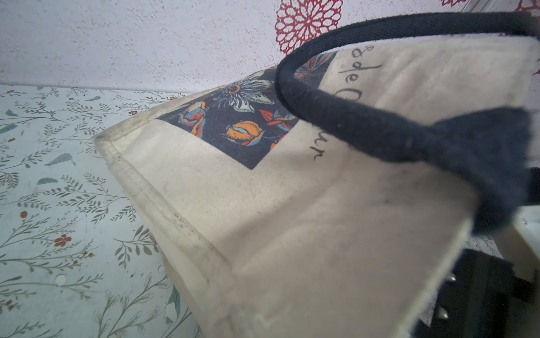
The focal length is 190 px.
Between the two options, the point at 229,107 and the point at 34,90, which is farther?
the point at 34,90

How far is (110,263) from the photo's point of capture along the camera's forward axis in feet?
0.673

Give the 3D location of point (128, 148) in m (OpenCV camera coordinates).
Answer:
(-0.099, -0.013, 0.146)

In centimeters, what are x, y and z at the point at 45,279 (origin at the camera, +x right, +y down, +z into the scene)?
(-21.0, 10.4, 18.7)

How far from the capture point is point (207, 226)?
0.099 metres

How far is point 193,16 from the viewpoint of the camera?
40.3 centimetres

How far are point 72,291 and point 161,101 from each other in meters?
0.347

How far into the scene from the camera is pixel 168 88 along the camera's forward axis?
48.5 cm

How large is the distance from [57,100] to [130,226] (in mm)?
329

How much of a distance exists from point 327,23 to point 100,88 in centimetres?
56.6

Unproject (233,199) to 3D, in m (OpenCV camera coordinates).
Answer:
(-0.013, 0.017, 0.107)

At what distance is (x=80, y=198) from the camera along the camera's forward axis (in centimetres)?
24.7

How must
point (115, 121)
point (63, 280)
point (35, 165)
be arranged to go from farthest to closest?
point (115, 121) > point (35, 165) > point (63, 280)

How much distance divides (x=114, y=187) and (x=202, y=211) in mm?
235

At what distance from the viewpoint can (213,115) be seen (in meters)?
0.153

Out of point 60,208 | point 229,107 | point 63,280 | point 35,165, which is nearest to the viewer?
point 229,107

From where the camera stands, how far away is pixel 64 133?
1.040 ft

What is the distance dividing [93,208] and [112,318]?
0.421ft

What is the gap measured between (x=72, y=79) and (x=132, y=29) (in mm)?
180

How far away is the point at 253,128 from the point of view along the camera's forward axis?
140 millimetres

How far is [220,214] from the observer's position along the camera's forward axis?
102 millimetres

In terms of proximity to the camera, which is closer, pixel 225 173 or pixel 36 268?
pixel 225 173
